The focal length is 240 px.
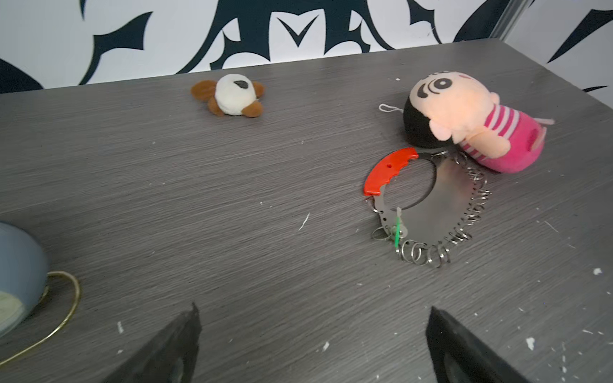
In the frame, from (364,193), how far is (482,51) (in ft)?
1.845

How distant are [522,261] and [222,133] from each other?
1.341 ft

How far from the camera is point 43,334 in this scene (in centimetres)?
20.4

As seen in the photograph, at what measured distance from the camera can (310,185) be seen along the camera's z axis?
0.310 m

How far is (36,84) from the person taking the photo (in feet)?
1.317

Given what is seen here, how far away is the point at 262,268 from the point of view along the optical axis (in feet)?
0.806

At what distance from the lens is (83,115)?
354 mm

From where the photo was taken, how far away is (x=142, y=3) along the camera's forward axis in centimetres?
37.7

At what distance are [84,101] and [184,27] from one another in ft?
0.634

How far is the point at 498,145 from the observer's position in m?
0.295

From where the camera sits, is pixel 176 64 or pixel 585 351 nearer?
pixel 585 351

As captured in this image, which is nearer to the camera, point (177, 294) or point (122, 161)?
point (177, 294)

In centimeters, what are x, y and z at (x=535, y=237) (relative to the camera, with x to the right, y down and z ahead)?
(28.2, 5.3, 28.7)

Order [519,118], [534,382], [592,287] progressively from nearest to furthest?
[534,382] → [592,287] → [519,118]

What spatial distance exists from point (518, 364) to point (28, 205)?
1.690ft

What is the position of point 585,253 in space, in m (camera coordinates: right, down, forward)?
(0.333, 0.070, 0.278)

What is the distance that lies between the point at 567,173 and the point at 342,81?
38.4 cm

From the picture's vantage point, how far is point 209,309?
22.2cm

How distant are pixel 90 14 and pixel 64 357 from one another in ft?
1.413

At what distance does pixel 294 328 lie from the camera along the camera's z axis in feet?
0.713

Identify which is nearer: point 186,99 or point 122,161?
point 122,161

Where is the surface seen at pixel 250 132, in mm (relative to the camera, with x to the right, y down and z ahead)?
(-83, -83, 357)

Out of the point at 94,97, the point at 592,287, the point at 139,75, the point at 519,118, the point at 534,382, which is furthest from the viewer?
the point at 139,75
